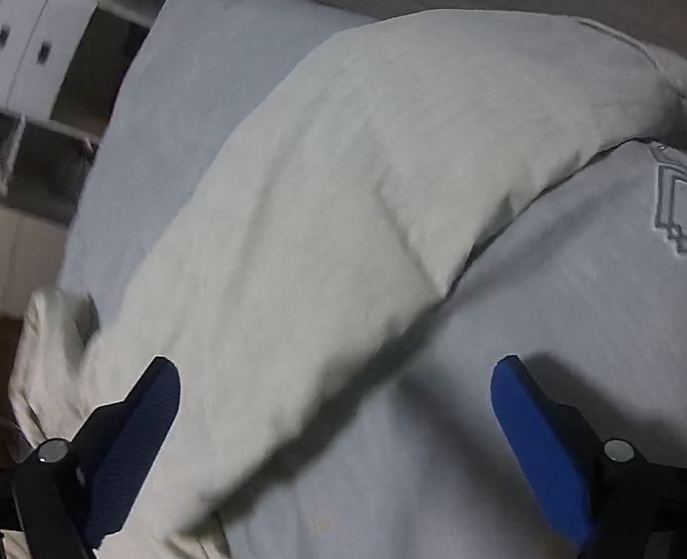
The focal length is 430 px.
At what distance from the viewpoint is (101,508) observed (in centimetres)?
6.5

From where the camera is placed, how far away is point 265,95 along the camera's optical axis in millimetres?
294

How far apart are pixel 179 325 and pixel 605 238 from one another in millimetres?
218

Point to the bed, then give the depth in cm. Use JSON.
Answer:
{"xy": [652, 353], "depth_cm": 8.9}

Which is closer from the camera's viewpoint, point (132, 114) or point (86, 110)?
point (132, 114)

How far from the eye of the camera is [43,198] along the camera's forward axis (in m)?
1.52

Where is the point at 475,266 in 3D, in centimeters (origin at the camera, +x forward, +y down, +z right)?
(13.1, -0.4, 4.2)

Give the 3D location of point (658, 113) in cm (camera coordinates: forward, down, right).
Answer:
(9.9, -5.0, 9.9)

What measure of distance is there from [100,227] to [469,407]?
2.538 ft

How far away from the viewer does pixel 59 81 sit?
1.20 meters

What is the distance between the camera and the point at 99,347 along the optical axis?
0.38 m

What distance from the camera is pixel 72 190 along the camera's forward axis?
1.71 meters

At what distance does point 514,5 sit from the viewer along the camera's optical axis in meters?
0.61

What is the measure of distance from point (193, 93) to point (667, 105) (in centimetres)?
46.3

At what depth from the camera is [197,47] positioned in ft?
1.57

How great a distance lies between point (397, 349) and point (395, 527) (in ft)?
0.23

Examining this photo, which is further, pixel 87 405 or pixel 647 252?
pixel 87 405

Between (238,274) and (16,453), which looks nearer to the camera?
(238,274)
